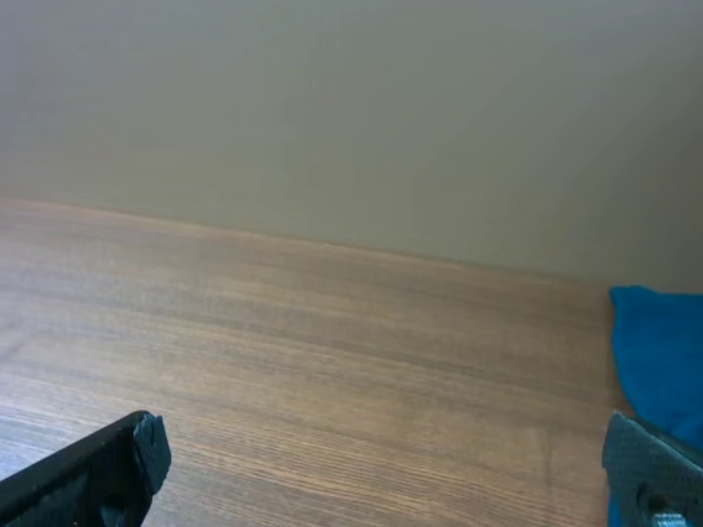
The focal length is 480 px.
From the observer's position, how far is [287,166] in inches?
24.72

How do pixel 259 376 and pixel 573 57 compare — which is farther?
pixel 573 57

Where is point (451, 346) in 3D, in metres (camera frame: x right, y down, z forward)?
(0.097, 0.079, 0.451)

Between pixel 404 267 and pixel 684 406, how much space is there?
330 mm

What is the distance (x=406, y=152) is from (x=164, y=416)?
39.1 cm

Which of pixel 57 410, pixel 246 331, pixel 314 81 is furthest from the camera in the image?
pixel 314 81

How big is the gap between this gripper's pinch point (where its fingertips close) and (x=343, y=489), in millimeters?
237

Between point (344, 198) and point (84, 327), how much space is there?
0.327 meters

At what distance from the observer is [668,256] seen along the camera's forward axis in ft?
1.814

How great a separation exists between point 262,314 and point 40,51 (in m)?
0.482

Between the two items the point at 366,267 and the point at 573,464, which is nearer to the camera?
the point at 573,464

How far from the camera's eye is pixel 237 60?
0.585m

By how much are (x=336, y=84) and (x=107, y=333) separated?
364 millimetres

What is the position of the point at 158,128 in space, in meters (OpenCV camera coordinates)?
(-0.255, -0.181, 0.651)

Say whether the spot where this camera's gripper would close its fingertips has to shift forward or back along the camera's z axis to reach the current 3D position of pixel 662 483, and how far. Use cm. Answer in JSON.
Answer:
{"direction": "back", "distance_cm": 2.1}

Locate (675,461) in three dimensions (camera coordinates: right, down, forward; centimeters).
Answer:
(5.1, 3.1, 7.1)

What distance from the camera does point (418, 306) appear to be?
51.5 centimetres

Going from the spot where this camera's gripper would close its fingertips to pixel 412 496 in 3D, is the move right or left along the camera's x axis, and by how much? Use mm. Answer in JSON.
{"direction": "right", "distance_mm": 32}

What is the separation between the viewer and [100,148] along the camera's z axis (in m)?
0.688

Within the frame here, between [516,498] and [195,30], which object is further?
[195,30]

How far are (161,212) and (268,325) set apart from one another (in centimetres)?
33.6

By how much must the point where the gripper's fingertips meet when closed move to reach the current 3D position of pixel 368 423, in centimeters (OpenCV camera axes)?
(0.6, 8.6, 26.2)

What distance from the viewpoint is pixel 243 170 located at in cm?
64.7

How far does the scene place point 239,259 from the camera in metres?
0.602

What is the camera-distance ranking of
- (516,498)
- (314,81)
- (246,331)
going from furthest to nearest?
(314,81)
(246,331)
(516,498)

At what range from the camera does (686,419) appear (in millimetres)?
356

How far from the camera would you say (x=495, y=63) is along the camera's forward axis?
513mm
